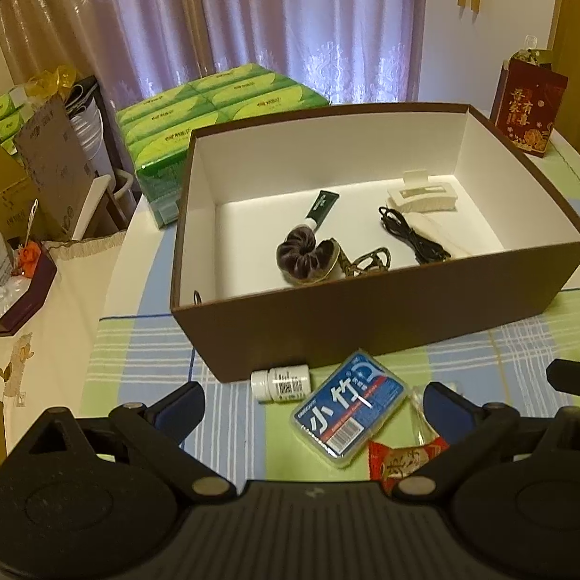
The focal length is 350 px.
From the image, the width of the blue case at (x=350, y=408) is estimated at six centimetres.
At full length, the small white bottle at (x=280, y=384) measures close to five centimetres.
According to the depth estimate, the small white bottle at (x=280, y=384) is twenty-seven centimetres from the camera.
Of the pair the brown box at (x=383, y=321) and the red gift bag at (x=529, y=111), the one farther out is the red gift bag.
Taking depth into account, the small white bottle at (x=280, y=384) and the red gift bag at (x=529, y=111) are fifty-six centimetres apart.
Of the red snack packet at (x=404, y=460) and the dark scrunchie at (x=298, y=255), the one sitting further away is the dark scrunchie.
